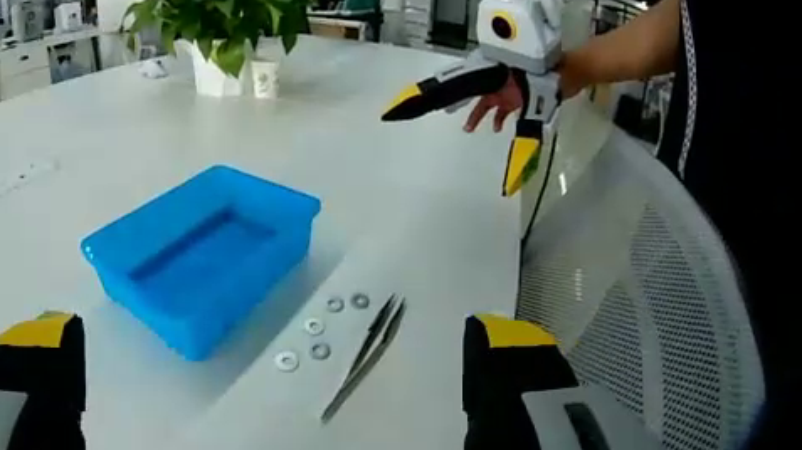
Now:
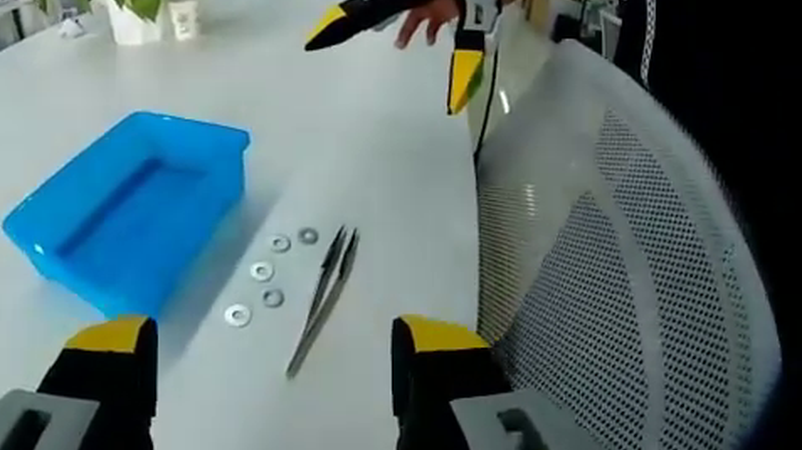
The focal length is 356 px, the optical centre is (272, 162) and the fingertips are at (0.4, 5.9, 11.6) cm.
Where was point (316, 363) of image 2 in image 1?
[350, 412]
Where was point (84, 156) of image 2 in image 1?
[166, 198]
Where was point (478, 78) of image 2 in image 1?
[533, 164]
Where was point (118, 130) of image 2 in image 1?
[199, 179]
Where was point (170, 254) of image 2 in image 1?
[236, 299]
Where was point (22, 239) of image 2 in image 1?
[98, 260]
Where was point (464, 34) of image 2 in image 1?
[525, 123]
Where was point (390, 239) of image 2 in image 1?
[434, 311]
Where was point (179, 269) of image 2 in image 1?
[239, 313]
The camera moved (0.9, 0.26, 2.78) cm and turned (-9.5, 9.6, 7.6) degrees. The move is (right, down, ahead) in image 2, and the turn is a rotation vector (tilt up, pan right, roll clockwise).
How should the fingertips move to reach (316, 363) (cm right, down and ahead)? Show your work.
Same point in image 1: (350, 412)
Lens distortion: too large to triangulate
Estimated depth ≈ 17.7 cm
Right of the camera ≈ 2.5 cm
Down from the camera ≈ 11.4 cm
From the fingertips = (right, down, depth) − fingertips = (2.5, 11.4, 17.7) − (0.4, 5.9, 11.6) = (2.1, 5.5, 6.1) cm
Would closing now pinch that exact spot? no
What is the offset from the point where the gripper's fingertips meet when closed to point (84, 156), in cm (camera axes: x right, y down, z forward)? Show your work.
Same point in image 1: (166, 198)
Lens distortion: too large to triangulate
Estimated depth ≈ 25.8 cm
Right of the camera ≈ -15.1 cm
Down from the camera ≈ -0.4 cm
From the fingertips = (right, down, depth) − fingertips = (-15.1, -0.4, 25.8) − (0.4, 5.9, 11.6) = (-15.5, -6.3, 14.2) cm
Would closing now pinch that exact spot? no
